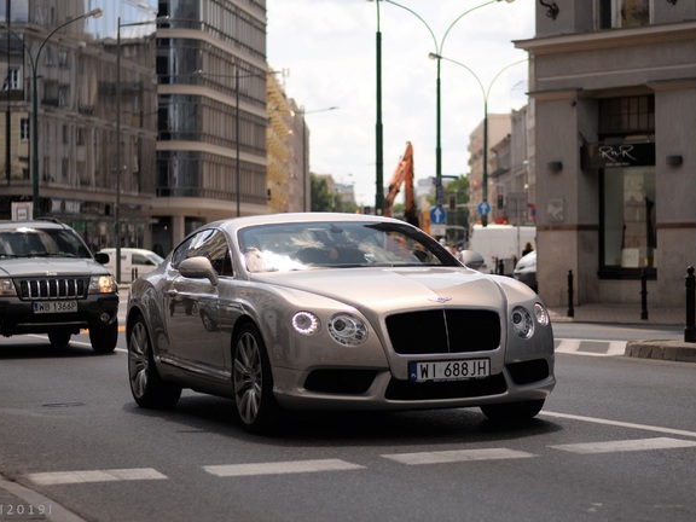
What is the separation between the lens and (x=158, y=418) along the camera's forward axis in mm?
11693

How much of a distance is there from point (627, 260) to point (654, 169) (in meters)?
2.06

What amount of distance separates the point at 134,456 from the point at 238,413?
1.56 metres

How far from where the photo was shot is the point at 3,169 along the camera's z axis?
73.8 metres

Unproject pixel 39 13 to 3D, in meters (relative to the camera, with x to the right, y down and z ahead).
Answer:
(-14.87, -11.90, 74.75)

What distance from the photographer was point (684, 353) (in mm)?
17407

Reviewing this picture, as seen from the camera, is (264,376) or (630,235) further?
(630,235)

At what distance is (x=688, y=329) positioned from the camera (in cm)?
1884

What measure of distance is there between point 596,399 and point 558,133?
20757 millimetres

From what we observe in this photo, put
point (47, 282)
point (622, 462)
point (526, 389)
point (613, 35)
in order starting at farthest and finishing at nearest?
point (613, 35) → point (47, 282) → point (526, 389) → point (622, 462)

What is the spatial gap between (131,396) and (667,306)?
63.2 ft

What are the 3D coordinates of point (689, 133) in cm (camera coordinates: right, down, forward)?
(671, -250, 3043)

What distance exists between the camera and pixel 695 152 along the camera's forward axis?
3040 centimetres

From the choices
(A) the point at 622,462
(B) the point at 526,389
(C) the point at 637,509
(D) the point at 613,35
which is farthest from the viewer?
(D) the point at 613,35

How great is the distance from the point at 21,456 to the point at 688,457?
402 cm

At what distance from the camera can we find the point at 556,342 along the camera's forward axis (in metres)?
20.7

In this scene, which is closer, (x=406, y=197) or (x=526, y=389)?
(x=526, y=389)

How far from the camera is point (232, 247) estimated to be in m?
11.3

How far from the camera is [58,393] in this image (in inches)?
554

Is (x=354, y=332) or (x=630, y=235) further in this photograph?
(x=630, y=235)

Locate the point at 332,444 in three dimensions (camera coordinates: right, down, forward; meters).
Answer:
(-0.09, 1.15, 9.72)

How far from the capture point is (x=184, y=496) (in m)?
7.73

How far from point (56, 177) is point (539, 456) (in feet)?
232
